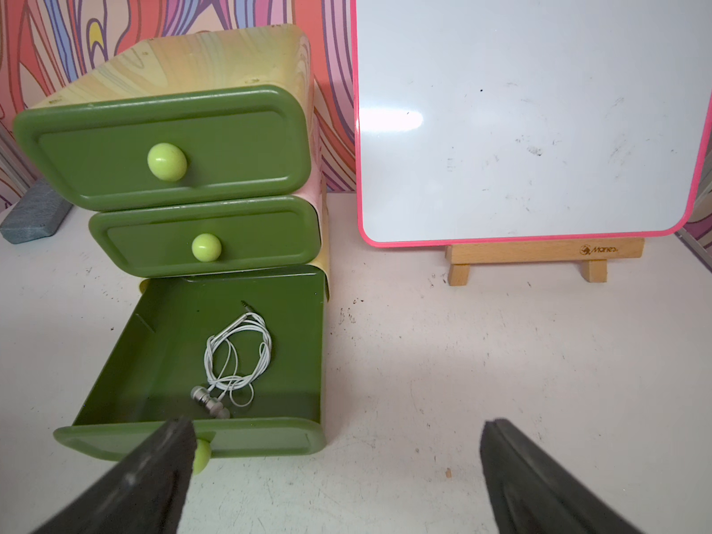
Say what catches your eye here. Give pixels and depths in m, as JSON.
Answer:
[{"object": "bottom drawer", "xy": [116, 362], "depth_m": 0.274}]

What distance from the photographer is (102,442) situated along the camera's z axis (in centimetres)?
21.5

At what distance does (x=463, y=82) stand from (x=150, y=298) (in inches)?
15.57

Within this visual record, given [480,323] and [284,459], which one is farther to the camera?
[480,323]

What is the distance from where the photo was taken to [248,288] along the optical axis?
1.234ft

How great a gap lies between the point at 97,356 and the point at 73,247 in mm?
249

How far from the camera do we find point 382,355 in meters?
0.31

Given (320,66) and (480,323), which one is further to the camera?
(320,66)

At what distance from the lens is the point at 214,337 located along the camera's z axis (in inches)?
12.71

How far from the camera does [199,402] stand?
27.7 cm

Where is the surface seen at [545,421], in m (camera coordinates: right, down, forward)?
(0.162, 0.123, 0.265)

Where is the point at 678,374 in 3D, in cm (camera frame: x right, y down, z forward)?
(29.5, 9.2, 28.9)

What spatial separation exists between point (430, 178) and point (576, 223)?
16.8 centimetres

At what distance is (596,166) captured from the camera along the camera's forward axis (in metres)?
0.32

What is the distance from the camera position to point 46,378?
30.6 centimetres

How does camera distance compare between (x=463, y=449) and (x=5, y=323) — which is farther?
(x=5, y=323)

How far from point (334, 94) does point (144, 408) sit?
1.482ft

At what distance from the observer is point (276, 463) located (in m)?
0.25
